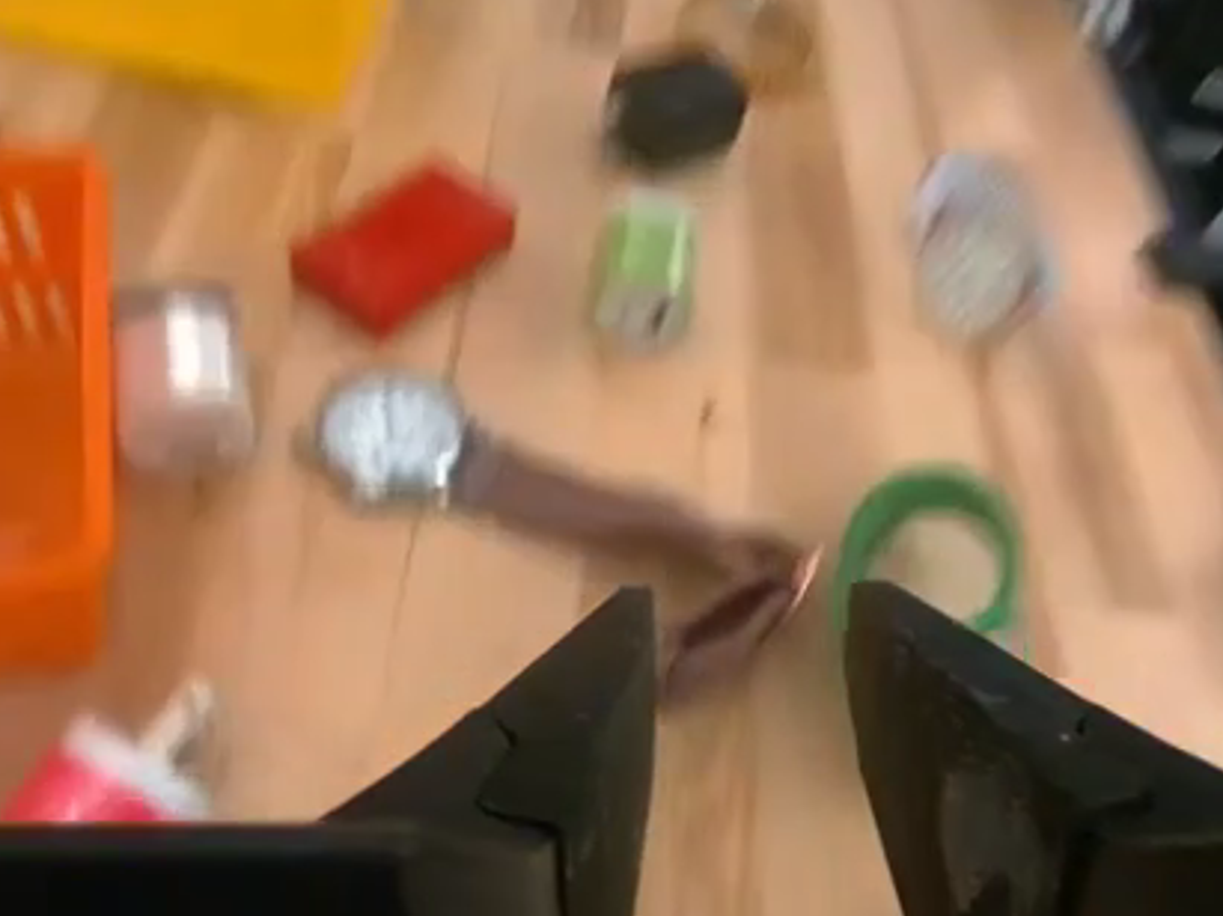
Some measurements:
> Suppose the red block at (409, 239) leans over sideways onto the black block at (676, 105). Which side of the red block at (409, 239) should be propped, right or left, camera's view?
right
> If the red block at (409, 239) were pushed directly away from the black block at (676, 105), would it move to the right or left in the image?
left
